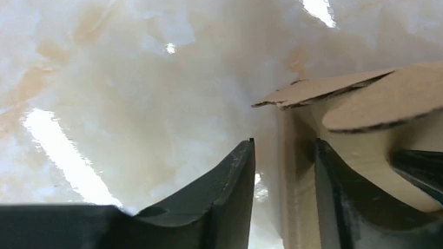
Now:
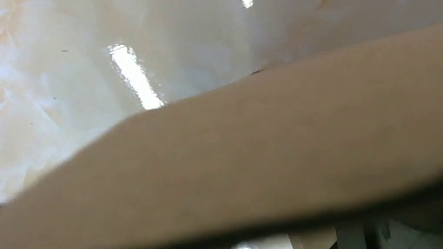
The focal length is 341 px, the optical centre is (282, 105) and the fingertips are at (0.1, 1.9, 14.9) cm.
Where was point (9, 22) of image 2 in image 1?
[12, 118]
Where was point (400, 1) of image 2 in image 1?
[357, 68]
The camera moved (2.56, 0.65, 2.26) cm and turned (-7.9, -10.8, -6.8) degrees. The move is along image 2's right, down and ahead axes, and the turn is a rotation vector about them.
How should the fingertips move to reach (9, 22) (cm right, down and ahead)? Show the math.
Match in image 1: (12, 118)
Lens distortion: small
Without the rotation = (12, 118) rotated by (7.9, 10.8, 6.8) degrees = (105, 47)
Disparity in x = 105 - 9 = 96 px
Pixels from centre = 105 - 282 = -177 px
Depth = (focal length × move right - pixels from centre × move ahead) / disparity = (341 × 2.56 - (-177) × 2.26) / 96 = (872.96 - (-400.02)) / 96 = 1272.98 / 96 = 13.3 cm
Right of the camera ≈ -10.8 cm
Down from the camera ≈ -3.3 cm
From the fingertips = (right, down, depth) - fingertips = (-10.8, -3.3, 13.3) - (0.1, 1.9, 14.9) = (-10.9, -5.2, -1.6) cm
Between the fingers? no
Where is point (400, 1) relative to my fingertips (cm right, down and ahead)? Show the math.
Match in image 1: (357, 68)
Lens distortion: small
Without the rotation = (357, 68) rotated by (7.9, 10.8, 6.8) degrees = (438, 29)
Disparity in x = 438 - 400 = 38 px
Pixels from centre = 438 - 282 = 156 px
Depth = (focal length × move right - pixels from centre × move ahead) / disparity = (341 × 2.56 - 156 × 2.26) / 38 = (872.96 - 352.56) / 38 = 520.4 / 38 = 13.7 cm
Right of the camera = (x - centre x) × depth / focal length = (400 - 282) × 13.7 / 341 = 4.7 cm
Down from the camera = (y - centre y) × depth / focal length = (1 - 105) × 13.7 / 341 = -4.2 cm
From the fingertips = (right, down, depth) - fingertips = (4.7, -4.2, 13.7) - (0.1, 1.9, 14.9) = (4.6, -6.1, -1.2) cm
Between the fingers? no
